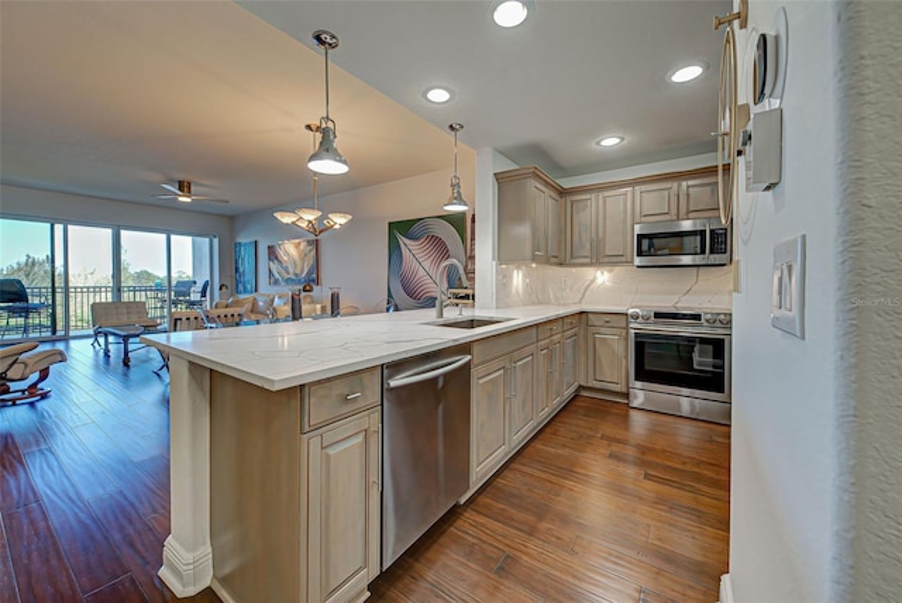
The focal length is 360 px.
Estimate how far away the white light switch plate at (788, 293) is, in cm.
53.4
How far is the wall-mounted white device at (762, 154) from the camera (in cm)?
61.4
